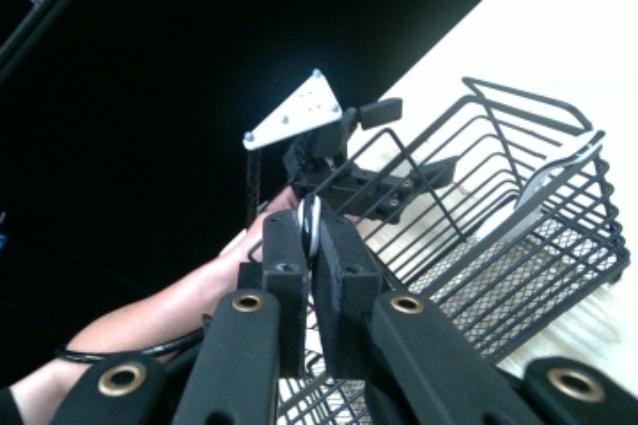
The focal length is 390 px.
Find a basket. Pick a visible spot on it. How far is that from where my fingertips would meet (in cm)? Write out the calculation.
Where the fingertips would meet: pixel (295, 234), depth ~ 11.2 cm
Basket: pixel (481, 206), depth ~ 31.7 cm
Forward = object depth - fingertip depth = 31.7 - 11.2 = 20.5 cm
Right of the fingertips ~ 17.0 cm
Down from the fingertips ~ -1.2 cm
Total distance = sqrt(forward**2 + right**2 + down**2) = sqrt(20.5**2 + 17.0**2 + (-1.2)**2) = 26.7 cm
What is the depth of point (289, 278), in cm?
7.7
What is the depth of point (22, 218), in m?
1.079
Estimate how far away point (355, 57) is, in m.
1.094
